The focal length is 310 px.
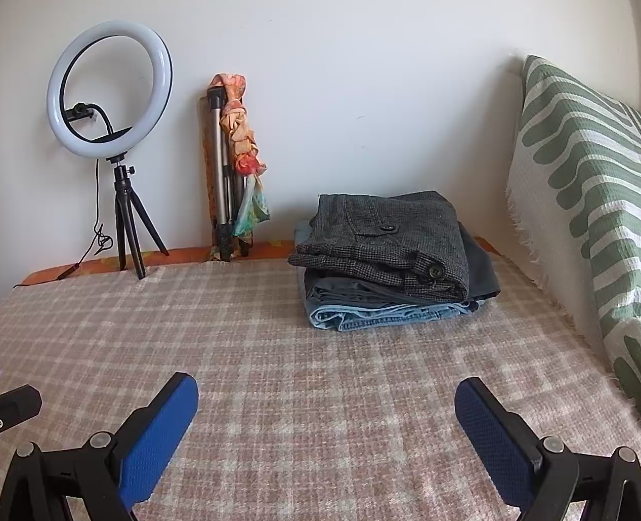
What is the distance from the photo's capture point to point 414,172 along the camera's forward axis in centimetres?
55.8

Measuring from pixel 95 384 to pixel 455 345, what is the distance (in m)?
0.437

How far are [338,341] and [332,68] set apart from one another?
0.435m

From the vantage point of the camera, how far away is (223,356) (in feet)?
1.087

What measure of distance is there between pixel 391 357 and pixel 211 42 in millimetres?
559

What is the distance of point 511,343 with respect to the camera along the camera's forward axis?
0.331 meters

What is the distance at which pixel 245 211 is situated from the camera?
1.673 ft

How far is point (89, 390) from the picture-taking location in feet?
0.890

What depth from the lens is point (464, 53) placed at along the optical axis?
0.441m

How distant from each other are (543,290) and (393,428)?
1.219 feet

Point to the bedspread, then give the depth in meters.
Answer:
(296, 364), 0.322 meters

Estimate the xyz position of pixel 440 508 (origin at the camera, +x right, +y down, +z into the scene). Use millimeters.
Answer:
(94, 190, 171)

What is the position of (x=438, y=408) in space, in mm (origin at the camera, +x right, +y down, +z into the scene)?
(114, 141, 260)

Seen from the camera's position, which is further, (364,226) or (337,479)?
(364,226)

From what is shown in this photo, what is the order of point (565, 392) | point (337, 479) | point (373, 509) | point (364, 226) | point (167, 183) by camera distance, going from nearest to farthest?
point (373, 509), point (337, 479), point (565, 392), point (364, 226), point (167, 183)

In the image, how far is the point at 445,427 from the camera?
9.46 inches

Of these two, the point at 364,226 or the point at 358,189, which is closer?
the point at 364,226

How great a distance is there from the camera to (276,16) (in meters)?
0.405
